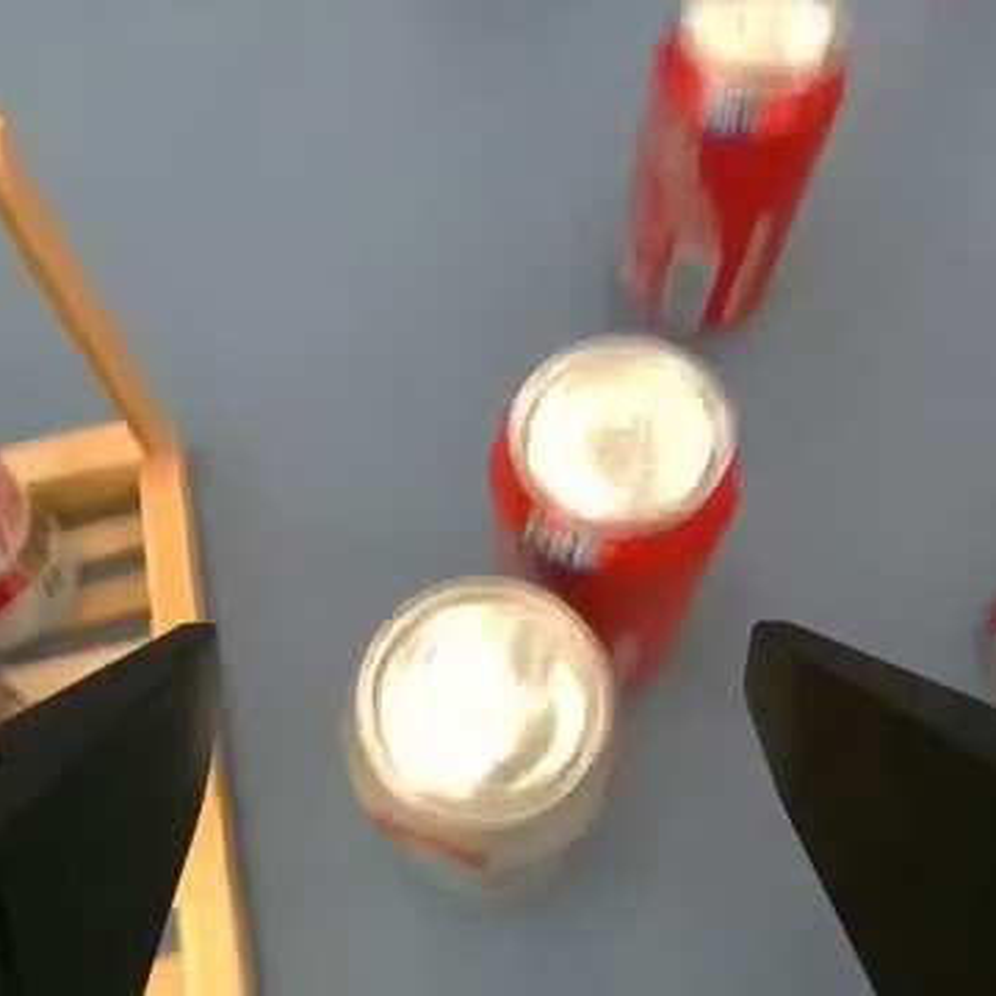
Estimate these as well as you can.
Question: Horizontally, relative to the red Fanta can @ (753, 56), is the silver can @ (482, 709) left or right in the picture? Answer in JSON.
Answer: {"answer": "left"}

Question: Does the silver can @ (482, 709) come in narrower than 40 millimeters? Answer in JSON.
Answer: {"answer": false}

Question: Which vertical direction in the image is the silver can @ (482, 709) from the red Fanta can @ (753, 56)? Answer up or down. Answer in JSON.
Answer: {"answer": "down"}

